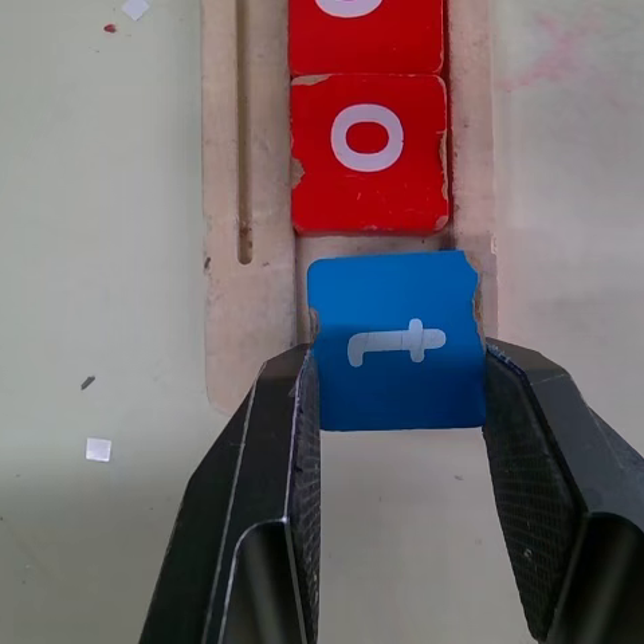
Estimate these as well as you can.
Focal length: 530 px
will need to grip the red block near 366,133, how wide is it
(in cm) 2.9 centimetres
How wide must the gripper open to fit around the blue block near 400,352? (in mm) 28 millimetres
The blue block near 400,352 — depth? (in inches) 3.6 inches
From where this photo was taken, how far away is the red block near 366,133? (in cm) 9.9 centimetres
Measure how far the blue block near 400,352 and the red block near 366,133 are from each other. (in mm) 42 millimetres
